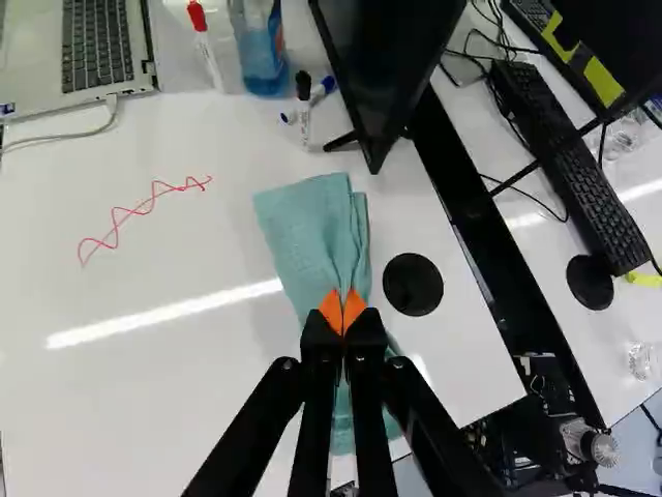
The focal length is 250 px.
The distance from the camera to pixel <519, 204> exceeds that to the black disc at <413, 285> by 6.0 cm.
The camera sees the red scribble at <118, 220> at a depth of 31.9 cm.
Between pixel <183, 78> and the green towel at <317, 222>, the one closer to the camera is the green towel at <317, 222>.
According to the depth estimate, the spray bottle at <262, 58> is 35.0 cm from the camera.
